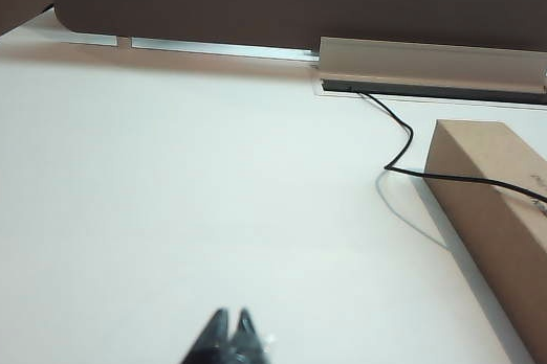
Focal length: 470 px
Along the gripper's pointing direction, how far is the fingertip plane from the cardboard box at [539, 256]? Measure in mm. 158 mm
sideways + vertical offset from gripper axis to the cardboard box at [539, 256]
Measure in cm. right 16.7 cm and down 12.7 cm
